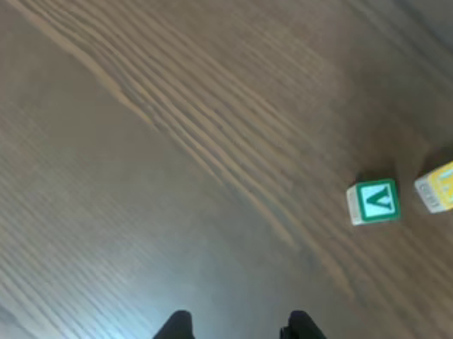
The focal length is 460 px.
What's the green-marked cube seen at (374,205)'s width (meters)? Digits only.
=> 0.036
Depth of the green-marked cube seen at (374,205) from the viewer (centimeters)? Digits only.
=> 34.9
